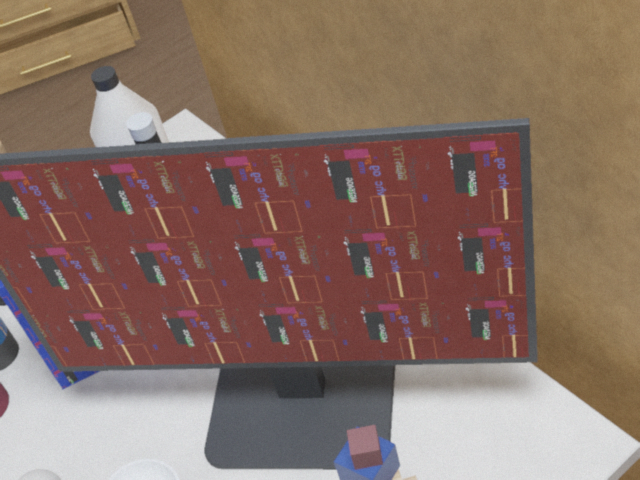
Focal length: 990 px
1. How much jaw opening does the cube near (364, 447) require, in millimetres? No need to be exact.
27
